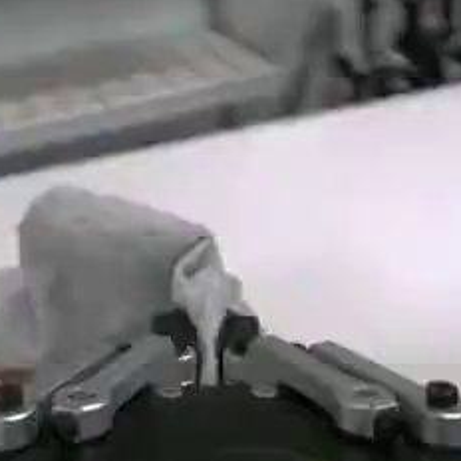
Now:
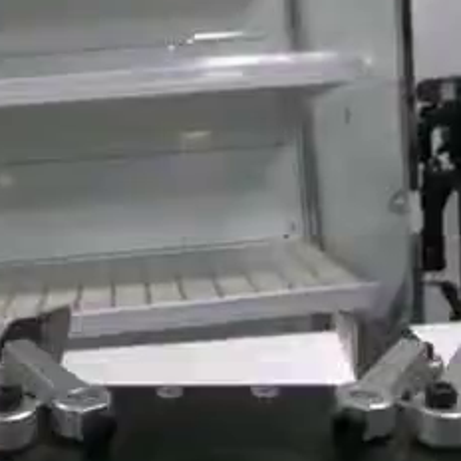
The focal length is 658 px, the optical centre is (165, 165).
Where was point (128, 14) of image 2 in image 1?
out of view
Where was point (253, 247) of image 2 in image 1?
[154, 40]
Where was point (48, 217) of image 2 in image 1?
out of view
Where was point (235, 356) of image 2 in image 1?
[183, 161]
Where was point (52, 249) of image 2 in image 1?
out of view
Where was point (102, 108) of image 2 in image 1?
out of view
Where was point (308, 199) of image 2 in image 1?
out of view
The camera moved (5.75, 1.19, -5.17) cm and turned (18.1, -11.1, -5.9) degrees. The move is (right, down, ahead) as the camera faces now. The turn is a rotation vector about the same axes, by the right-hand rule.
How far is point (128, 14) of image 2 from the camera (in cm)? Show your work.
Same point in image 1: out of view, so can't triangulate
Depth by eye ≈ 141.1 cm
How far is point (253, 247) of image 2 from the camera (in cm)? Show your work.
Same point in image 1: (154, 40)
Lens distortion: small
With the camera's turn undone = (154, 40) rotated by (-18.1, 11.1, 5.9) degrees = (285, 256)
Disparity in x = 285 - 253 = 32 px
Pixels from centre = 285 - 165 = 120 px
Depth = (focal length · move right - pixels from centre · move ahead) / disparity = (658 · 5.75 - 120 · (-5.17)) / 32 = (3783.5 - (-620.4)) / 32 = 4403.9 / 32 = 137.6 cm
